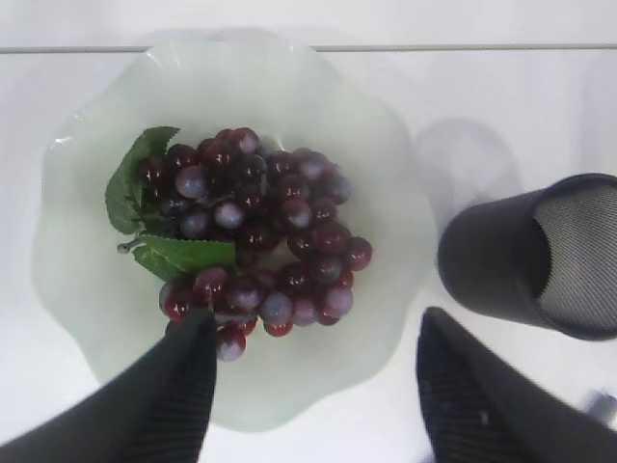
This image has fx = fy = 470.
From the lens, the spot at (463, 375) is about 0.09 m away.
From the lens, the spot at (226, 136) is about 0.28 m away.
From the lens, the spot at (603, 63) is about 0.36 m away.
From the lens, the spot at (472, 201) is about 0.33 m away.
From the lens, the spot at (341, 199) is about 0.27 m away.
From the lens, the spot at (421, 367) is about 0.12 m away.
